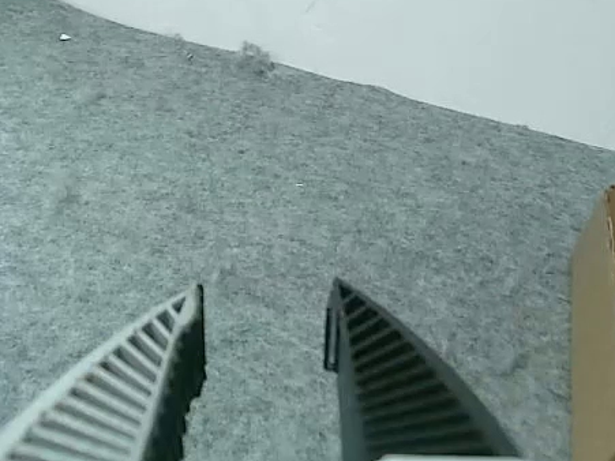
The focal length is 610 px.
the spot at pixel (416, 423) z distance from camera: 100 mm
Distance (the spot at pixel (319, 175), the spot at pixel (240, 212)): 77 mm
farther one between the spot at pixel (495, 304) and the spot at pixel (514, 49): The spot at pixel (514, 49)
